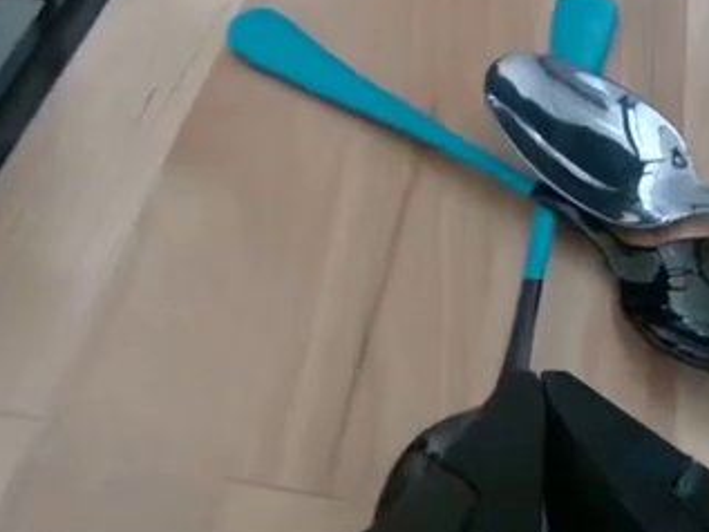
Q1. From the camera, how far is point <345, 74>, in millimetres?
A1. About 214 mm

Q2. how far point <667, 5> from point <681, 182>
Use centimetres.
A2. About 8.2 cm

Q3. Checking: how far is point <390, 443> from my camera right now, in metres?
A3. About 0.159 m

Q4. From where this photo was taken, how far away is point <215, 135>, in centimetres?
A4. About 21.2 cm

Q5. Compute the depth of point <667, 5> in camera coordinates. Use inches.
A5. About 8.6 in

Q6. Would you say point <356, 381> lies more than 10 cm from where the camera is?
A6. Yes

